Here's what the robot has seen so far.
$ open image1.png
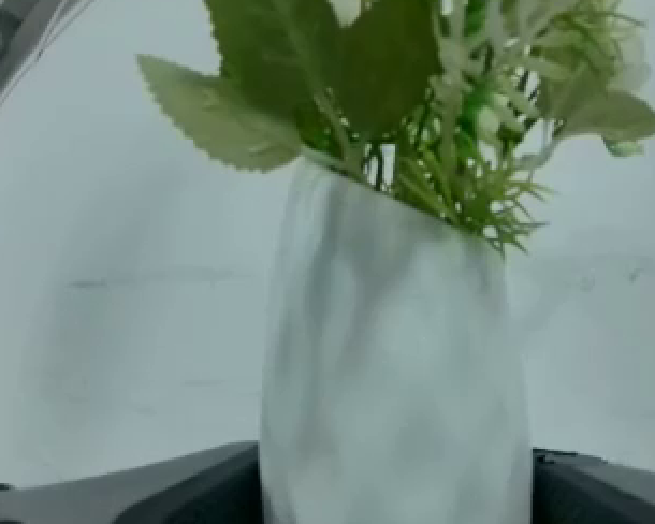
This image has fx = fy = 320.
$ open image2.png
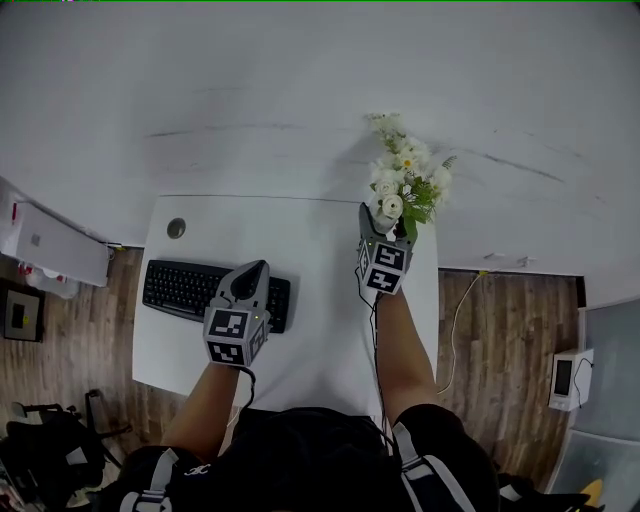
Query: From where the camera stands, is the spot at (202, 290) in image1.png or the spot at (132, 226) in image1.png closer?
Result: The spot at (202, 290) in image1.png.
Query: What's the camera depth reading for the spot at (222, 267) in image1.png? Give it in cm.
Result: 34.7 centimetres.
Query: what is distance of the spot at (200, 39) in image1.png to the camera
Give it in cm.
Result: 50.7 centimetres.
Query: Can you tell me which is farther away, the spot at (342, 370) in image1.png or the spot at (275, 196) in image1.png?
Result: The spot at (275, 196) in image1.png.
